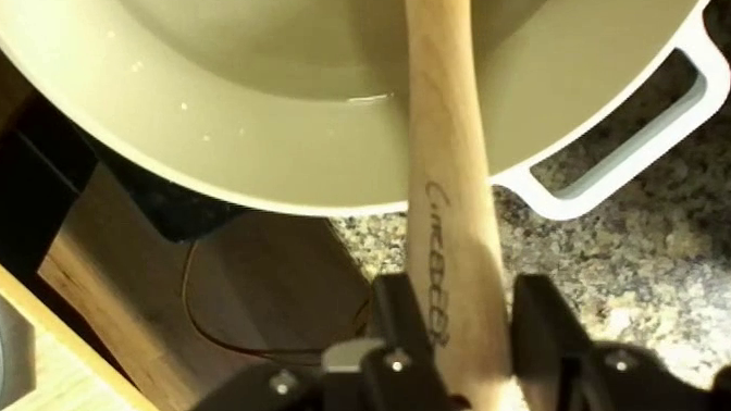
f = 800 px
<question>which one is more distant the spot at column 358, row 307 or the spot at column 659, row 244
Options: the spot at column 358, row 307 | the spot at column 659, row 244</question>
<answer>the spot at column 358, row 307</answer>
<question>Measure how far the spot at column 49, row 71 and the spot at column 453, row 225 are from each other.
Options: 3.1 inches | 6.3 inches | 12.8 inches</question>
<answer>6.3 inches</answer>
<question>What's the camera depth reading for the spot at column 112, row 316?
Options: 100.8 inches | 22.3 inches | 61.0 inches | 36.9 inches</question>
<answer>61.0 inches</answer>
<question>Which is the closer of the two, the spot at column 127, row 328 or the spot at column 453, row 225?
Options: the spot at column 453, row 225 | the spot at column 127, row 328</question>
<answer>the spot at column 453, row 225</answer>
<question>Looking at this photo, is the spot at column 49, row 71 or the spot at column 294, row 103 farther from where the picture was taken?
Options: the spot at column 294, row 103 | the spot at column 49, row 71</question>
<answer>the spot at column 294, row 103</answer>
<question>Find the real distance, not the image one, between the spot at column 358, row 307 and the spot at column 294, row 103.
Options: 50.1 inches | 106.6 inches | 226.8 inches | 482.4 inches</question>
<answer>50.1 inches</answer>
<question>Please determine how far apart the spot at column 659, row 244 and the spot at column 112, row 316 are.
Options: 12.5 inches | 25.0 inches | 49.8 inches | 99.4 inches</question>
<answer>49.8 inches</answer>
